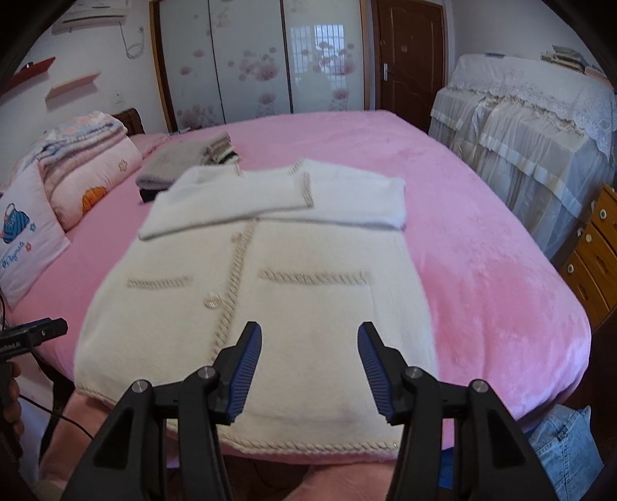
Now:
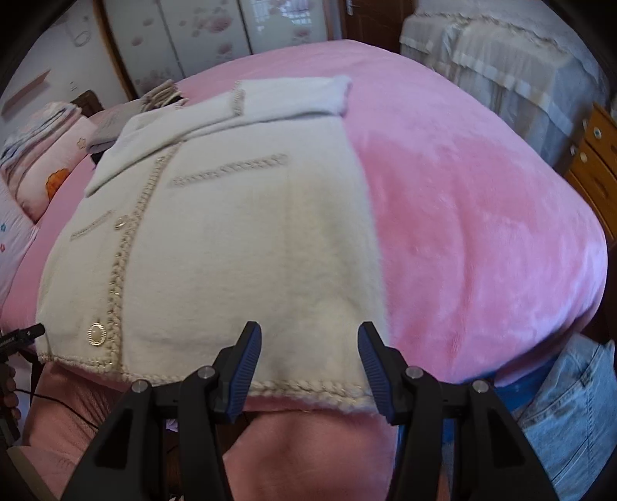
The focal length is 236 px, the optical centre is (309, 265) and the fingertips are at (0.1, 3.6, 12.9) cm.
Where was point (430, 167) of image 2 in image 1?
[469, 293]
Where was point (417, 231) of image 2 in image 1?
[457, 347]
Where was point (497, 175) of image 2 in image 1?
[513, 296]
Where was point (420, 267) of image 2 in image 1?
[457, 372]
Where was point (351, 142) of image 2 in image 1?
[414, 264]
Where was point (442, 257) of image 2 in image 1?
[471, 365]
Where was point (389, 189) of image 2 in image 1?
[441, 312]
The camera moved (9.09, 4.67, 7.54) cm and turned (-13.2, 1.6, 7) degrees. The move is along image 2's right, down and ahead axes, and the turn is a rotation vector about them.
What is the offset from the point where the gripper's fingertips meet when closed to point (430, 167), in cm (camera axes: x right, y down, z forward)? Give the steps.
Same point in image 1: (469, 293)
Lens distortion: too large to triangulate
Depth ≈ 19.7 cm
Right of the camera ≈ 12.0 cm
Down from the camera ≈ -9.7 cm
From the fingertips = (right, down, depth) - fingertips = (12.0, -9.7, 19.7) - (0.1, 3.6, 12.9) = (11.9, -13.3, 6.8) cm
Is that point where the fingertips would close? no
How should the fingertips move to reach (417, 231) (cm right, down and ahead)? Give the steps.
Same point in image 1: (457, 347)
Lens distortion: too large to triangulate
Depth ≈ 16.6 cm
Right of the camera ≈ 8.3 cm
Down from the camera ≈ -2.6 cm
From the fingertips = (right, down, depth) - fingertips = (8.3, -2.6, 16.6) - (0.1, 3.6, 12.9) = (8.2, -6.2, 3.7) cm
Is that point where the fingertips would close? no
